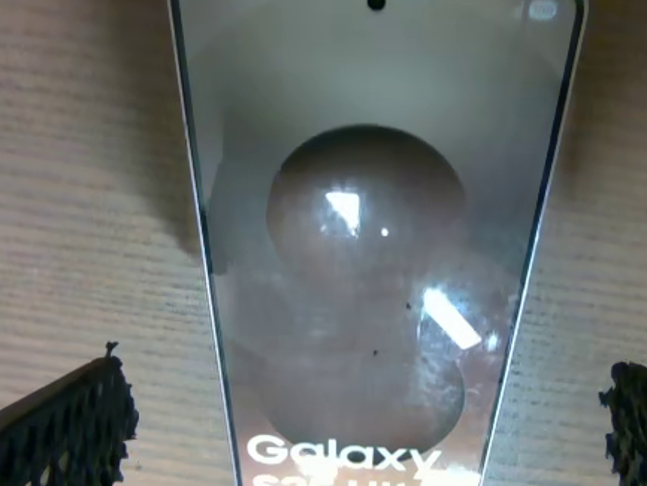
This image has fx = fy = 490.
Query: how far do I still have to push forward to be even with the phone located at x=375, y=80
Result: Approximately 1.1 in.
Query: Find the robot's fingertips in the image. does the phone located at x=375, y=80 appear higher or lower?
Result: Higher.
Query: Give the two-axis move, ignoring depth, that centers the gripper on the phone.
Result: Left 0.0 in and up 2.1 in.
